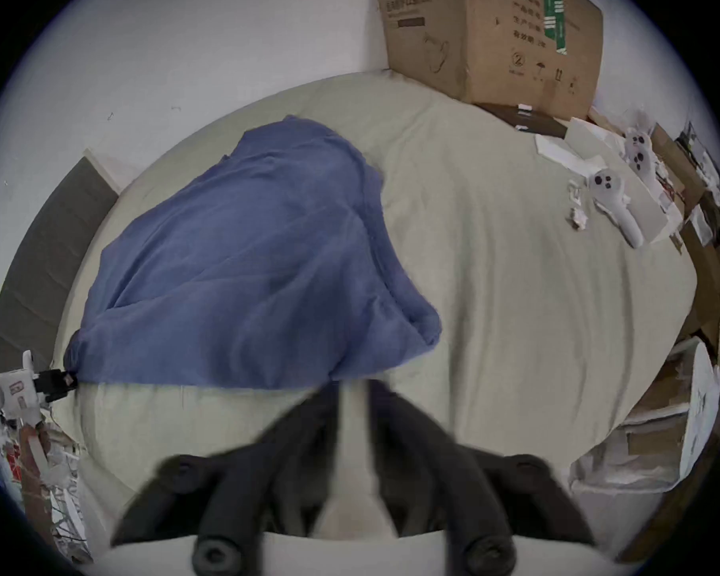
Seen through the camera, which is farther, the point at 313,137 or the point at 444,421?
the point at 313,137

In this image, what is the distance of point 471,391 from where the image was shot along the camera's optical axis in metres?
0.125

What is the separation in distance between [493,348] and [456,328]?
0.102ft

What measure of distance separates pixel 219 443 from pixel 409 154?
1.187 feet

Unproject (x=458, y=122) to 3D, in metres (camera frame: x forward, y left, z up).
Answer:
(0.297, -0.171, 0.283)

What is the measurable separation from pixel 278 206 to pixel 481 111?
448 mm

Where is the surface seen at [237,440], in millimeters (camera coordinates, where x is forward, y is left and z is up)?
(126, 90, -114)

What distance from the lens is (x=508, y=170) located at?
0.223 metres

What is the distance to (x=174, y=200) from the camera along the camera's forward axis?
29.7cm

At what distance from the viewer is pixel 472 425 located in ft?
0.378

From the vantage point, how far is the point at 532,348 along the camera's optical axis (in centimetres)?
13.1

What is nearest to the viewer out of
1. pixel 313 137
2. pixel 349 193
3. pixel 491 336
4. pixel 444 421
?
pixel 444 421

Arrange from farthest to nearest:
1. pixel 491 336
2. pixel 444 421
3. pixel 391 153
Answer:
1. pixel 391 153
2. pixel 491 336
3. pixel 444 421

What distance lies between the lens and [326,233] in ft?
0.634

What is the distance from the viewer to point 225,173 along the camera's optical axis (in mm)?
297

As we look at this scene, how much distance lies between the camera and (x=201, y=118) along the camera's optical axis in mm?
636

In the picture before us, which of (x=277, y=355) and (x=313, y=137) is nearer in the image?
(x=277, y=355)

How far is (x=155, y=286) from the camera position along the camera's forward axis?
21.2 cm

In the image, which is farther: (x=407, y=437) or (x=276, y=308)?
(x=276, y=308)

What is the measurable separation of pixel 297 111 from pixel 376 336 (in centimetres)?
56.2

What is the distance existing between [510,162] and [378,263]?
0.816ft

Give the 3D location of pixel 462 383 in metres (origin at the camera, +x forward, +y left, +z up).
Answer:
(0.129, -0.067, -0.062)

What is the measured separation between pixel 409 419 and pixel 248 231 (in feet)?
0.762
